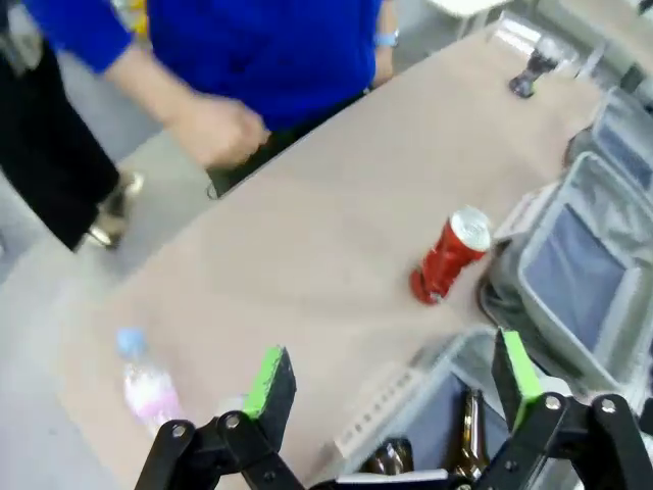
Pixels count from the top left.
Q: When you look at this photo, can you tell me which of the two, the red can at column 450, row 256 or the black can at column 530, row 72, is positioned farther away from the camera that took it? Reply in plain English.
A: Farther: the black can
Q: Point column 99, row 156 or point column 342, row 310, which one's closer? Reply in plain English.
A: Point column 342, row 310, I think.
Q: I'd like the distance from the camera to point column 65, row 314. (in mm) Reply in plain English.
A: The depth is 1207 millimetres.
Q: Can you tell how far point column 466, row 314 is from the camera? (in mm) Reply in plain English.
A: It's 428 millimetres away.
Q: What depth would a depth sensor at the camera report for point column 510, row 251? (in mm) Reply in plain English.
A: It's about 391 millimetres away.
